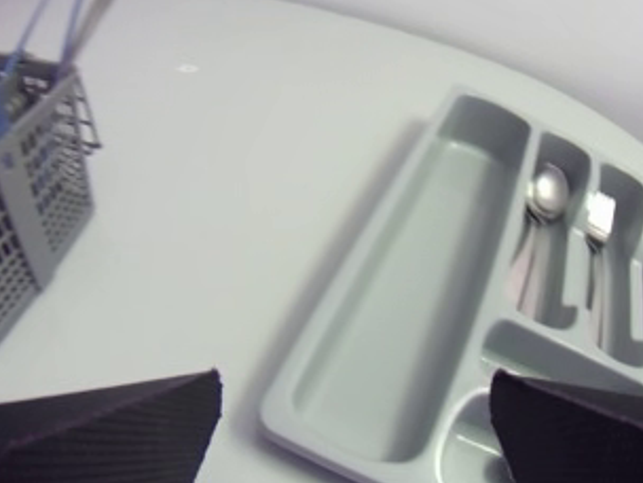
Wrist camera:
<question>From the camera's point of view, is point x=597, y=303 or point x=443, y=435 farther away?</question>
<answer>point x=597, y=303</answer>
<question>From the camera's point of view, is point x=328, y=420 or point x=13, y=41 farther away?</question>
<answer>point x=13, y=41</answer>
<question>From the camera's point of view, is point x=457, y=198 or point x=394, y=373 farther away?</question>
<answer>point x=457, y=198</answer>
